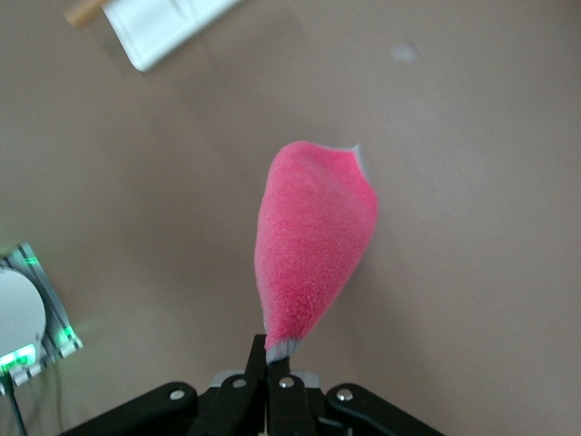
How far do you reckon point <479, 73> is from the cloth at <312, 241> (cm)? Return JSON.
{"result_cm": 37.0}
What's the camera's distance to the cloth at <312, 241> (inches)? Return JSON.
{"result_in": 6.3}
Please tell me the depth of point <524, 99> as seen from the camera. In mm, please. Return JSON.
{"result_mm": 399}
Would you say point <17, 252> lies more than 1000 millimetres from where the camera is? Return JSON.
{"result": false}
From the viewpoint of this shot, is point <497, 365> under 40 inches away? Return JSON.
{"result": true}
